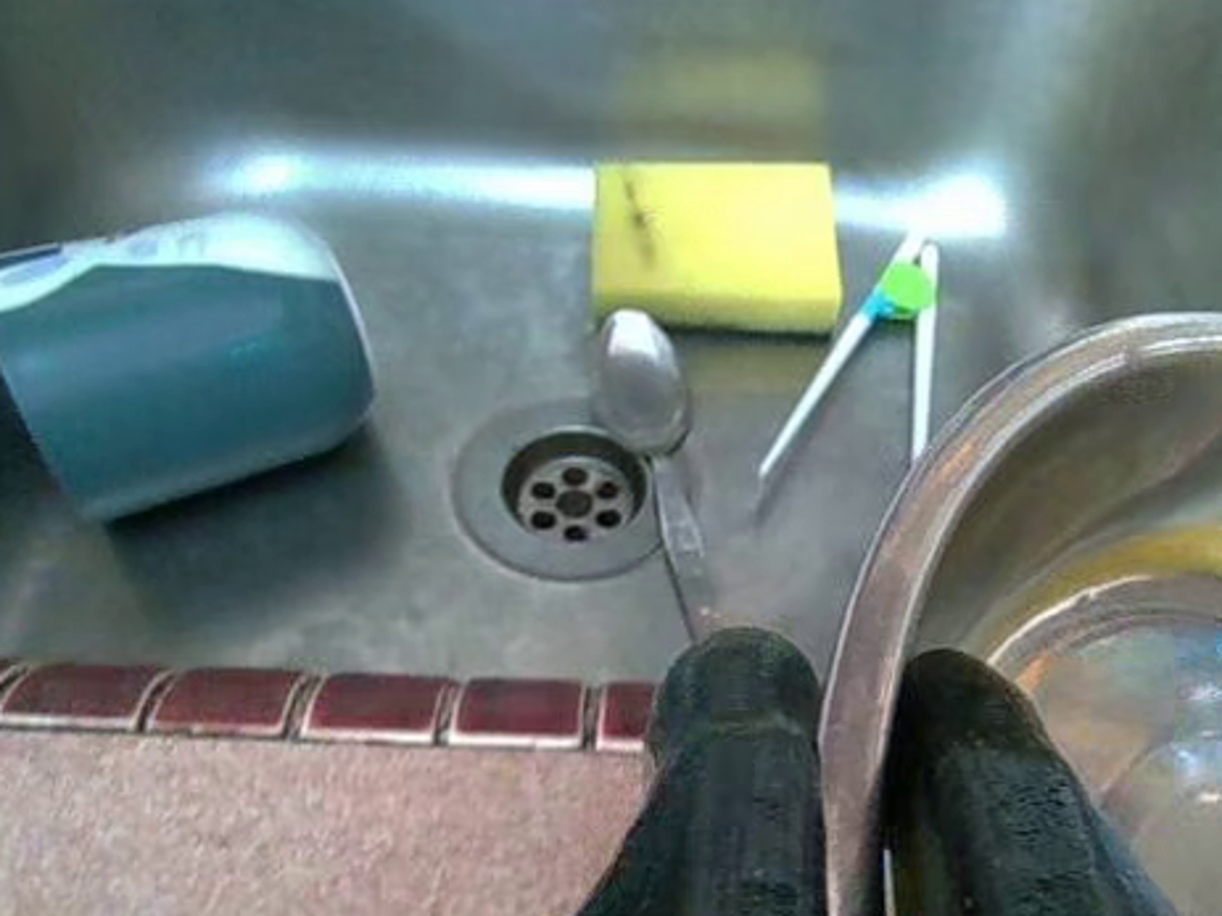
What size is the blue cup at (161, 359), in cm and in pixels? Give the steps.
True span ≈ 7.4 cm
Edge pixels: (126, 235), (199, 491)
Span in pixels = √((199 − 126)² + (491 − 235)²) = 266 px
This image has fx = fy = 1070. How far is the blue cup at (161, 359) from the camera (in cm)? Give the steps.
Distance = focal length × true span / span in pixels = 1070 × 7.4 / 266 = 29.8 cm
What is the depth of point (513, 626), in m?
0.339
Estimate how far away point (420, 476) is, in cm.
36.4
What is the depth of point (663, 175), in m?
0.408
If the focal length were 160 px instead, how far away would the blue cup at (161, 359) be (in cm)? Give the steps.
Distance = focal length × true span / span in pixels = 160 × 7.4 / 266 = 4.5 cm
